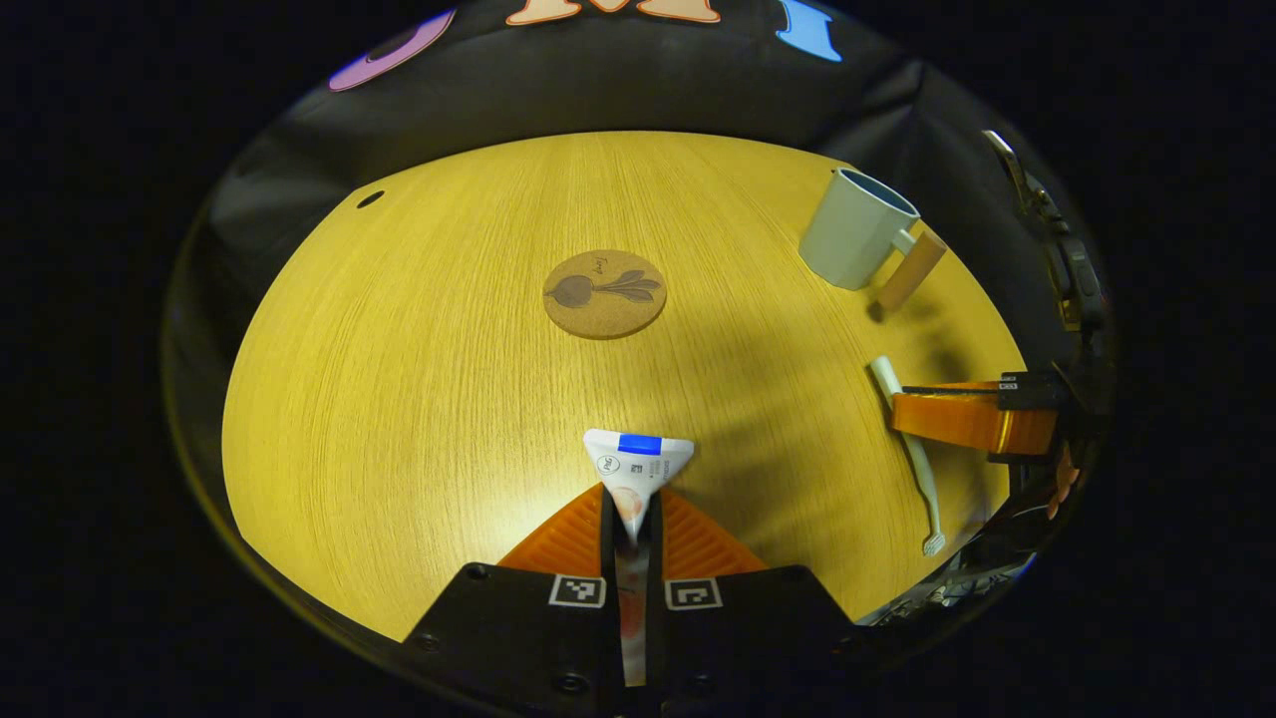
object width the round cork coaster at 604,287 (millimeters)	83
